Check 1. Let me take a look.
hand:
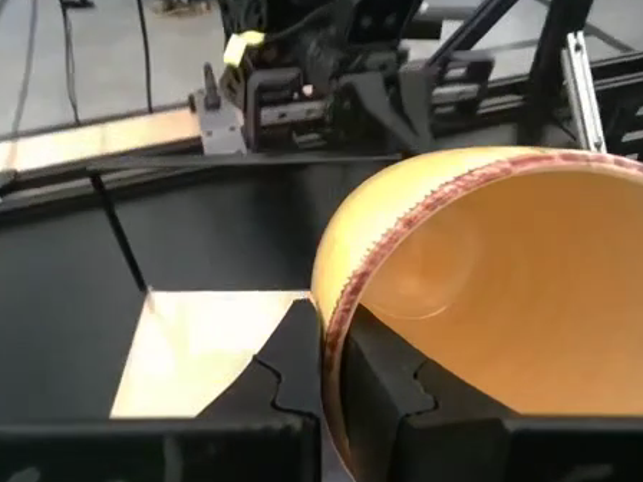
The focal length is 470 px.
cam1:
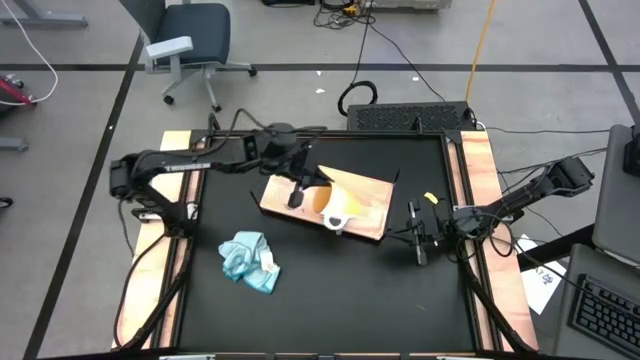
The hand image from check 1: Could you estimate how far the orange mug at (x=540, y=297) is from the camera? The orange mug at (x=540, y=297) sits about 14.3 centimeters away.
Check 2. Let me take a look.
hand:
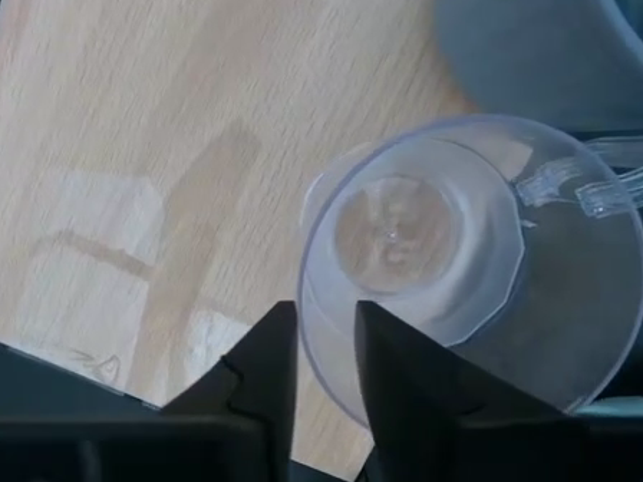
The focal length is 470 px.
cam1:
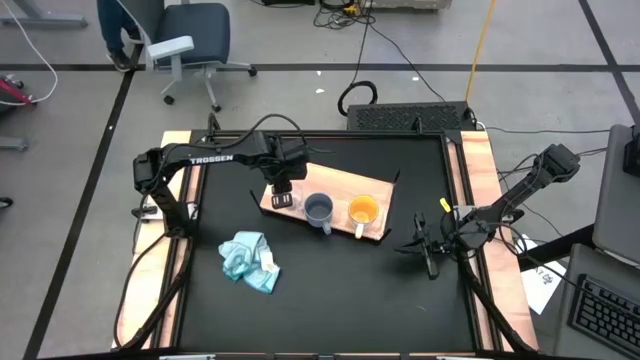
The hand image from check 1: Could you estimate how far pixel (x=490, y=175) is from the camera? 8.4 centimeters from the camera.
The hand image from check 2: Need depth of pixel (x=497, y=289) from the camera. 14.0 centimeters.
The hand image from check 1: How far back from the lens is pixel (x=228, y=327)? Close to 37.2 centimeters.
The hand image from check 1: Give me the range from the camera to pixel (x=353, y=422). 8.3 centimeters from the camera.
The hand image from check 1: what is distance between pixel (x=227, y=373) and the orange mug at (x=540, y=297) My estimate is 25.8 centimeters.
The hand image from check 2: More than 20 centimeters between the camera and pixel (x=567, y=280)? no
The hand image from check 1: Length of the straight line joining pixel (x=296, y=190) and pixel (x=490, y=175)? Around 48.1 centimeters, point to point.
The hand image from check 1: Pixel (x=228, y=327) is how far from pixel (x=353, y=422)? 30.3 centimeters or so.
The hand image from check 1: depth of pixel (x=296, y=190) Pixel (x=296, y=190) sits about 55.8 centimeters away.
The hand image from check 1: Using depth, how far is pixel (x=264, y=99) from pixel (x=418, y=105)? ~10.3 centimeters
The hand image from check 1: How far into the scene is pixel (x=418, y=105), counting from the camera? 31.5 centimeters from the camera.
